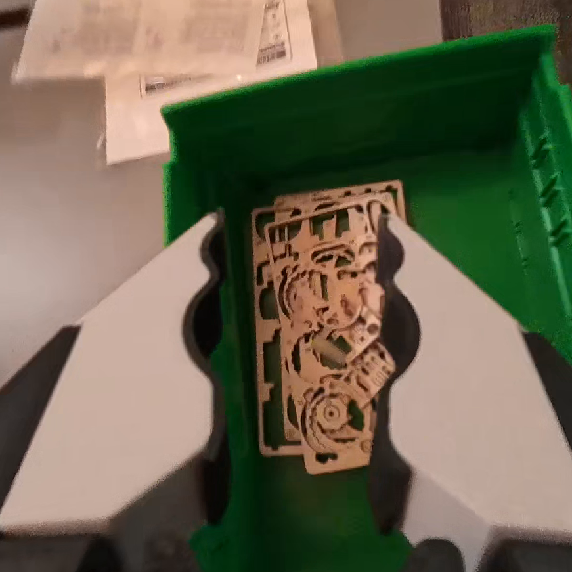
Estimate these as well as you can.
Tell me the distance from the viewpoint to the surface at (89, 240).
Options: 41 centimeters | 20 centimeters | 85 centimeters | 174 centimeters
41 centimeters
Tell me the distance from the viewpoint to the surface at (287, 526).
Options: 33 centimeters | 12 centimeters | 20 centimeters | 56 centimeters
33 centimeters
Tell me the distance from the viewpoint to the surface at (234, 163).
Options: 18 centimeters | 35 centimeters | 129 centimeters | 67 centimeters
35 centimeters
Tell me the distance from the viewpoint to the surface at (60, 561). (in centimeters) A rough figure will do.
6 centimeters.
Tell me the distance from the viewpoint to the surface at (283, 420).
Options: 34 centimeters | 17 centimeters
34 centimeters
Tell me the distance from the viewpoint to the surface at (73, 201).
Options: 150 centimeters | 80 centimeters | 42 centimeters
42 centimeters
i need the depth for the surface at (408, 395)
Options: 8 centimeters | 16 centimeters
8 centimeters
Checking: how far is the surface at (234, 163) from the surface at (287, 526)?
Options: 44 centimeters | 23 centimeters
23 centimeters
